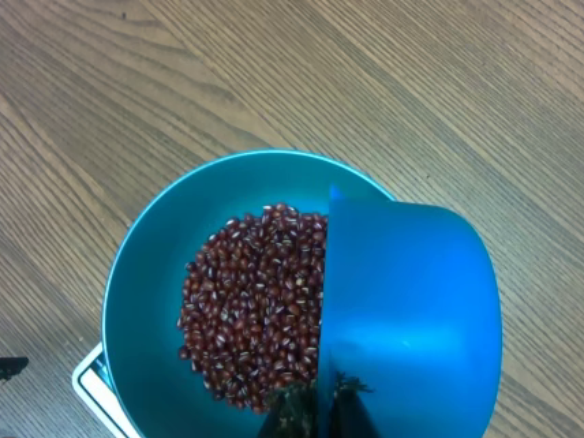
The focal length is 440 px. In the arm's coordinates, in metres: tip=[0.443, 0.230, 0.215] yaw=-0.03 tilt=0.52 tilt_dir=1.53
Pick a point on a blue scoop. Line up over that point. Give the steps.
Blue scoop: pixel (411, 307)
Where the gripper would land: (329, 322)
Offset right in the picture ~ 0.015 m
Offset up in the picture ~ 0.021 m
Picture right, in the arm's axes = (cos(yaw), sin(yaw)) = (cos(-0.03), sin(-0.03)) = (1.000, -0.030)
Picture up, in the arm's axes = (-sin(yaw), cos(yaw)) = (0.030, 1.000)
Move = offset right * picture right + offset up * picture up = 0.015 * (1.000, -0.030) + 0.021 * (0.030, 1.000) = (0.016, 0.021) m
Goal = tip + move = (0.443, 0.230) + (0.016, 0.021) = (0.459, 0.251) m
Length of the move = sqrt(0.016**2 + 0.021**2) = 0.026 m
Lined up to begin with (within 0.02 m)? 0.026 >= 0.02, so no
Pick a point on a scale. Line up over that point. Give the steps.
Scale: pixel (90, 377)
Where the gripper would land: (329, 322)
Offset right in the picture ~ -0.162 m
Offset up in the picture ~ -0.038 m
Picture right, in the arm's axes = (cos(yaw), sin(yaw)) = (cos(-0.03), sin(-0.03)) = (1.000, -0.030)
Picture up, in the arm's axes = (-sin(yaw), cos(yaw)) = (0.030, 1.000)
Move = offset right * picture right + offset up * picture up = -0.162 * (1.000, -0.030) + (-0.038) * (0.030, 1.000) = (-0.163, -0.033) m
Goal = tip + move = (0.443, 0.230) + (-0.163, -0.033) = (0.280, 0.197) m
Length of the move = sqrt((-0.163)**2 + (-0.033)**2) = 0.166 m
Lined up to begin with (within 0.02 m)? 0.166 >= 0.02, so no
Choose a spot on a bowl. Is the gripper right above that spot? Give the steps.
Bowl: pixel (199, 431)
Where the gripper would land: (329, 322)
Offset right in the picture ~ -0.070 m
Offset up in the picture ~ -0.053 m
Picture right, in the arm's axes = (cos(yaw), sin(yaw)) = (cos(-0.03), sin(-0.03)) = (1.000, -0.030)
Picture up, in the arm's axes = (-sin(yaw), cos(yaw)) = (0.030, 1.000)
Move = offset right * picture right + offset up * picture up = -0.070 * (1.000, -0.030) + (-0.053) * (0.030, 1.000) = (-0.072, -0.051) m
Goal = tip + move = (0.443, 0.230) + (-0.072, -0.051) = (0.371, 0.179) m
Length of the move = sqrt((-0.072)**2 + (-0.051)**2) = 0.088 m
Lined up (within 0.02 m)? 0.088 >= 0.02, so no
